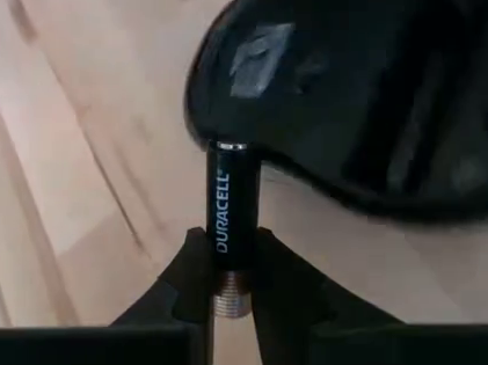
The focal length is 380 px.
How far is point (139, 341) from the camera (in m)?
0.03
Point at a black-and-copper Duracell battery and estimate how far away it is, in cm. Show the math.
Position in the image: (232, 195)
Opposite edges: (231, 316), (234, 144)
Size in pixels = sqrt((234 - 231)^2 + (316 - 144)^2) = 172 px
Actual size: about 4.1 cm
Depth = focal length * actual size / size in pixels = 380 * 4.1 / 172 = 9.1 cm
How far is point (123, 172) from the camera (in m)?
0.17
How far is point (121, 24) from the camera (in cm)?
17.5
